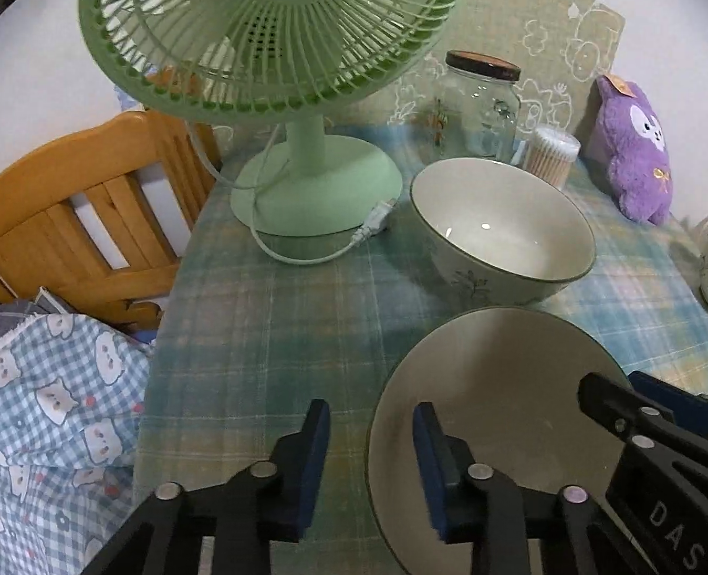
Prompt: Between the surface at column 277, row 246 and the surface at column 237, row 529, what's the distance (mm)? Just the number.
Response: 227

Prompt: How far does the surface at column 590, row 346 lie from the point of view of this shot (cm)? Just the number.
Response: 11.5

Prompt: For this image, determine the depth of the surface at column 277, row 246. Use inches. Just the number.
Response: 10.1

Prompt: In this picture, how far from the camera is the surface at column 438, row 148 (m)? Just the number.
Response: 0.303

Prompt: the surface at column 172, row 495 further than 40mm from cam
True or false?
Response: true

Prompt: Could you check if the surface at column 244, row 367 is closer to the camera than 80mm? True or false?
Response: false

